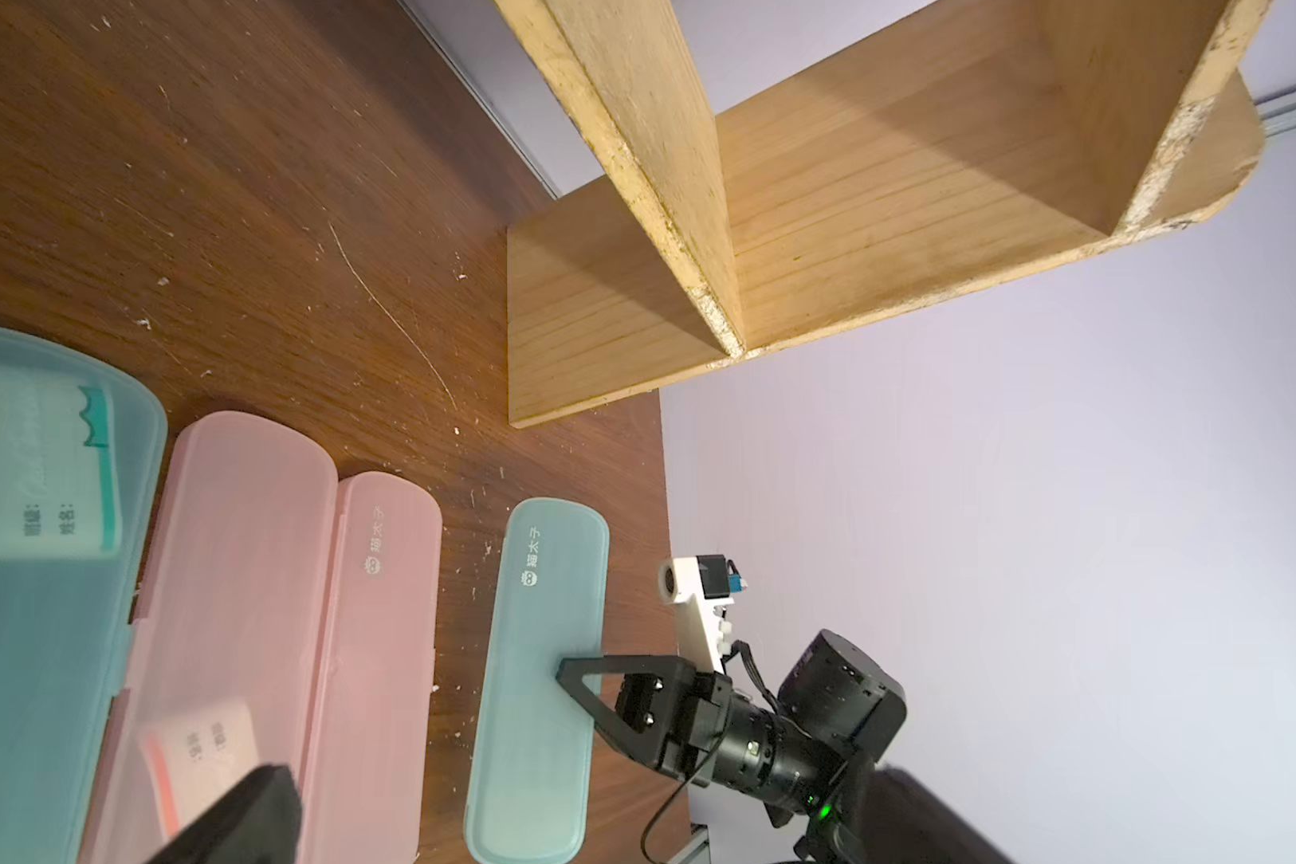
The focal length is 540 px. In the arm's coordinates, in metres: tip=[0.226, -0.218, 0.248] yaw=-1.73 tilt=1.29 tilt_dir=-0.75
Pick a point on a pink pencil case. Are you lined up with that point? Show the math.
Pink pencil case: at (284, 614)
Going straight down, the gripper lands at: (50, 770)
Offset right in the image ≈ 0.072 m
Offset up in the image ≈ 0.064 m
Image right, in the arm's axes = (cos(yaw), sin(yaw)) = (cos(-1.73), sin(-1.73)) = (-0.159, -0.987)
Image up, in the arm's axes = (-sin(yaw), cos(yaw)) = (0.987, -0.159)
Move = offset right × image right + offset up × image up = 0.072 × (-0.159, -0.987) + 0.064 × (0.987, -0.159) = (0.052, -0.081) m
New position = tip + move = (0.226, -0.218) + (0.052, -0.081) = (0.278, -0.299) m
Distance to move = √(0.052² + (-0.081)²) = 0.096 m
Lined up (within 0.02 m)? 0.096 ≥ 0.02, so no
